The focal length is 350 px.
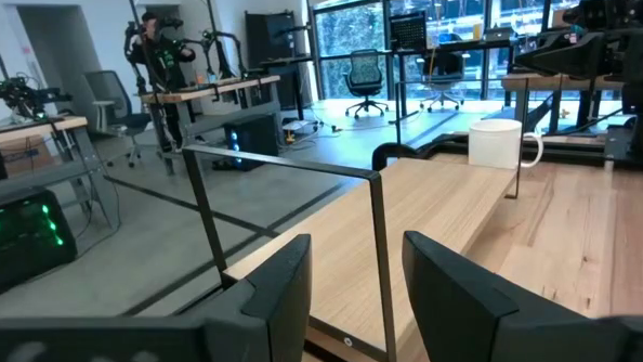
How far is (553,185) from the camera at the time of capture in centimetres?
56.0

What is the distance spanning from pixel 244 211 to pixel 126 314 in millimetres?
1117

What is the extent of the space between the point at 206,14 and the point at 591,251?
15.482 ft

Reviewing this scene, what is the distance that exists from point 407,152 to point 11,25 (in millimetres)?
4915

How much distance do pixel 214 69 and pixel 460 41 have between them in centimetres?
246.1

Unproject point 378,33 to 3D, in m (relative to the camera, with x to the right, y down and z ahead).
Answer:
(0.746, -1.941, 4.618)

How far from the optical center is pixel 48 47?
439.4 cm

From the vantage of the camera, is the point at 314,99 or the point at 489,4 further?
the point at 314,99

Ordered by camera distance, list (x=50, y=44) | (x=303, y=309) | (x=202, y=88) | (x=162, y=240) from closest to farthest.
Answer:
(x=303, y=309), (x=162, y=240), (x=202, y=88), (x=50, y=44)

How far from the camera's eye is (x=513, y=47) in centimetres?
336.2

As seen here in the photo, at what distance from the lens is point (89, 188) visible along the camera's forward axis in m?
2.967

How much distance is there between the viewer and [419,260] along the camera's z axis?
0.291 ft

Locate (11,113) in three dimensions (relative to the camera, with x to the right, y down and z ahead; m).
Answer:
(-2.224, -0.485, 2.501)

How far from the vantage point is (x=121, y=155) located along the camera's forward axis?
4424mm

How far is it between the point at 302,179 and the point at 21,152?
8.110ft

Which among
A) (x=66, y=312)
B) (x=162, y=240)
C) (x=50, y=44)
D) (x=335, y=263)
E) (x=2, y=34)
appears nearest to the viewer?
(x=335, y=263)

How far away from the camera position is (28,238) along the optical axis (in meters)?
2.167

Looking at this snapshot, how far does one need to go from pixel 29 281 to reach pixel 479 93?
443.2 cm

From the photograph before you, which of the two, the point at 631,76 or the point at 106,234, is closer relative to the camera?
the point at 631,76

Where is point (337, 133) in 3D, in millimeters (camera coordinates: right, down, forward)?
(183, -549, 4114)

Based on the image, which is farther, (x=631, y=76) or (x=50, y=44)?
(x=50, y=44)

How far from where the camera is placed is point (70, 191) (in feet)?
10.090

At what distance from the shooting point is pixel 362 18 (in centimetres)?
465.8
